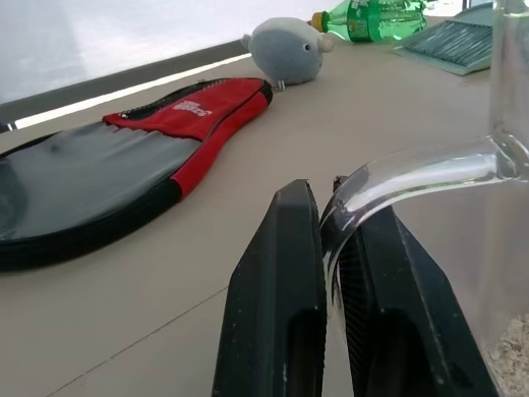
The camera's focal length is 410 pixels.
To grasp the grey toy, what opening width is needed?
Something like 68mm.
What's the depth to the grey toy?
Close to 419mm.
